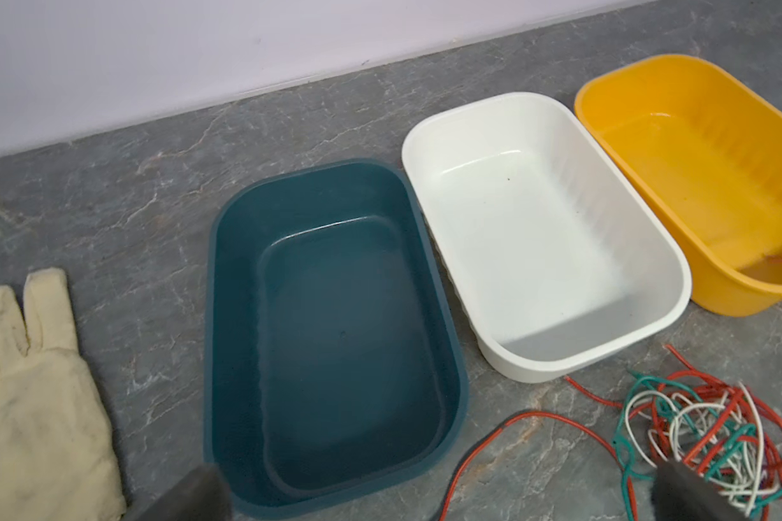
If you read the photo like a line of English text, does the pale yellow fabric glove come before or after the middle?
Before
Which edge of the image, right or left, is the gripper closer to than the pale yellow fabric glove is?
Right
